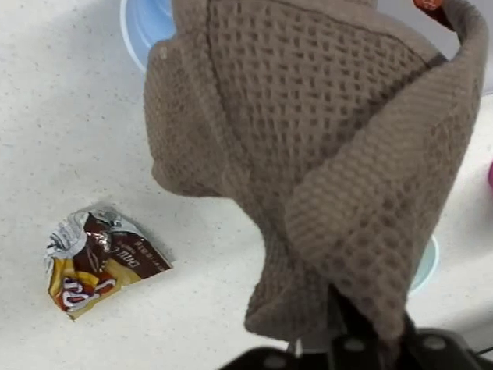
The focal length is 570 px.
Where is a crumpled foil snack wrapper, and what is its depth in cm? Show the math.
Pixel: (102, 257)
Opposite edges: (49, 278), (143, 229)
Size in the image = √((143 − 49)² + (278 − 229)²) = 106 px
True size ≈ 9.4 cm
Depth = focal length × true size ÷ size in the image = 570 × 9.4 ÷ 106 = 50.5 cm
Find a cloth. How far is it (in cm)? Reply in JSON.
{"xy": [316, 126], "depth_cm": 15.1}
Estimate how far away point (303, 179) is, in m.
0.15
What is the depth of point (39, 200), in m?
0.52
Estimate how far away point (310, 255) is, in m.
0.14
